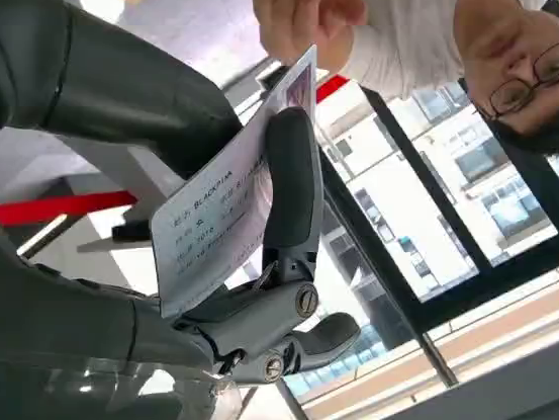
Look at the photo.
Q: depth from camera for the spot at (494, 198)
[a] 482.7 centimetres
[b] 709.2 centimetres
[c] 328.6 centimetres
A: c
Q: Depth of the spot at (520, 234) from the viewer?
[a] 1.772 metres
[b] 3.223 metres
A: b
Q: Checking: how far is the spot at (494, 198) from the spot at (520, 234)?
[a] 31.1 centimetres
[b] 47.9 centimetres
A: a
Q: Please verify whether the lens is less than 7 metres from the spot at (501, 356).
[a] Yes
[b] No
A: a
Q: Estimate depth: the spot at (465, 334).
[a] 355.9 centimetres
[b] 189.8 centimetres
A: a
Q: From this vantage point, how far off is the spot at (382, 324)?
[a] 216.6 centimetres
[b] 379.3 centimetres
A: b
